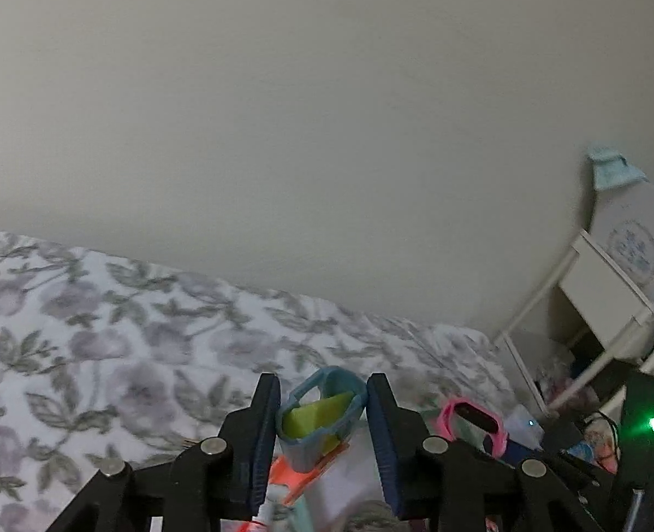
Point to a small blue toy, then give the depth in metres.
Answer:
[321,427], 0.098 metres

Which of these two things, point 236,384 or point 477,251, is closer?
point 236,384

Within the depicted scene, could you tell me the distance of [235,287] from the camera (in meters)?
0.42

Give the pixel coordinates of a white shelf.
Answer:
(610, 299)

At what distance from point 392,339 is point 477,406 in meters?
0.24

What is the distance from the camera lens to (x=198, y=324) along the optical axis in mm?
351

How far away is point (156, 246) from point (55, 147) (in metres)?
0.20

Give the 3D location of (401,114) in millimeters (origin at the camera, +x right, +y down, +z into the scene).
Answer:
(91, -186, 375)

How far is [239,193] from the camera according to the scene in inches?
15.43

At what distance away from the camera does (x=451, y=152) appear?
0.41 m

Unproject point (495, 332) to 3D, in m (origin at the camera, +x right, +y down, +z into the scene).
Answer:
(0.356, 0.133, 0.634)

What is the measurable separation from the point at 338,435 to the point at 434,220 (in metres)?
0.41

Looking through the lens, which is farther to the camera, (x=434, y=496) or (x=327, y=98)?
(x=327, y=98)

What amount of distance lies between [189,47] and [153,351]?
0.33 metres

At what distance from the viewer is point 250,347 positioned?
355 millimetres

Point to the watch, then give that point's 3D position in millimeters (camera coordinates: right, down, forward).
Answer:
(471, 416), at (116, 117, 229)

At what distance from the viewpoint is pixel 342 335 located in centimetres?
43.3

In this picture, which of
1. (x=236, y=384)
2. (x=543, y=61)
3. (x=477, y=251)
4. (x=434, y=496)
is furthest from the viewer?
(x=477, y=251)

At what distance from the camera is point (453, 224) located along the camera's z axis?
0.47m

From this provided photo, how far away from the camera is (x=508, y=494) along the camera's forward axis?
0.06 meters
